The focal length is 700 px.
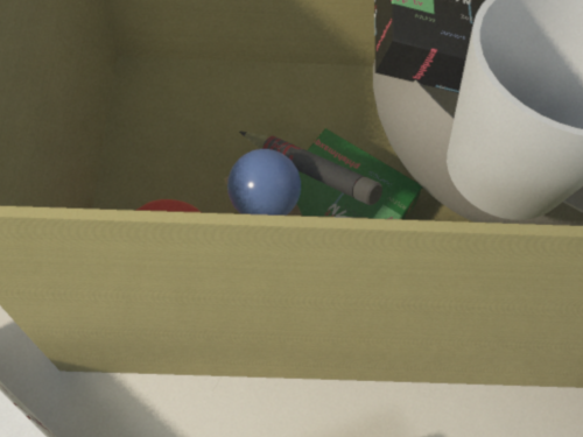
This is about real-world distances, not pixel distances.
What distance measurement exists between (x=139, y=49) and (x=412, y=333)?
32.6cm

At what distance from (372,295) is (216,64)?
0.307 meters

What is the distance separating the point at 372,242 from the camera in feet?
0.888

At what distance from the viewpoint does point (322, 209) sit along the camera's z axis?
1.561ft

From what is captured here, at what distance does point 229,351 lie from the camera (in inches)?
15.88

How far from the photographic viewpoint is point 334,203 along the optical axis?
1.569 ft

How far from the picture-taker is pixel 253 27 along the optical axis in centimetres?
53.2

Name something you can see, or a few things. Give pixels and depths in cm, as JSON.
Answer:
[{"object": "ball", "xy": [264, 183], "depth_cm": 38.9}, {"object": "cup", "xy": [557, 75], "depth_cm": 34.9}, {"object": "marker", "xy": [322, 169], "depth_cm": 41.8}]

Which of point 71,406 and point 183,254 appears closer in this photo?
point 183,254

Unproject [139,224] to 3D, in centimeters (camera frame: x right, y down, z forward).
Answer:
(-5.6, 0.2, 25.9)

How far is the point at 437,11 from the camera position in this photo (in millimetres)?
389

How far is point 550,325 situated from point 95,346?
245 millimetres

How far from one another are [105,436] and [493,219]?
0.879 ft

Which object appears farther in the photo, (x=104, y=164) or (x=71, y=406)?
(x=104, y=164)

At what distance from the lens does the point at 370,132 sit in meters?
0.542

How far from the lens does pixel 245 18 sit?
52.3 centimetres

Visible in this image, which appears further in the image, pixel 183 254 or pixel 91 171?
pixel 91 171

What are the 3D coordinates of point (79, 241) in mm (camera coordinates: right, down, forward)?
(-83, 9, 274)
